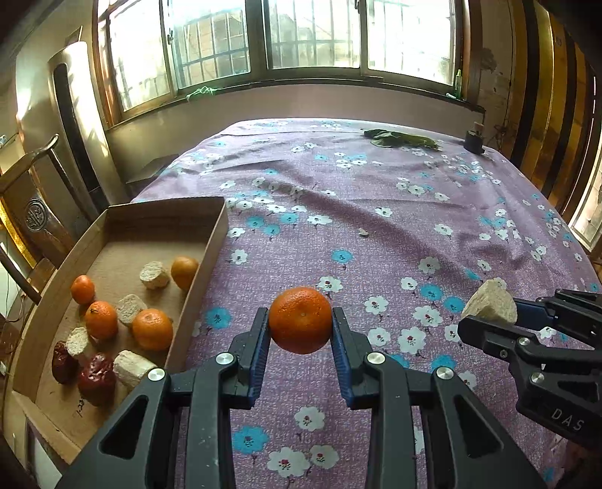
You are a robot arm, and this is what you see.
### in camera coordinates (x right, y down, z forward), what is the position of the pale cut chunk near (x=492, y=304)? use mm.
(113, 30, 99)

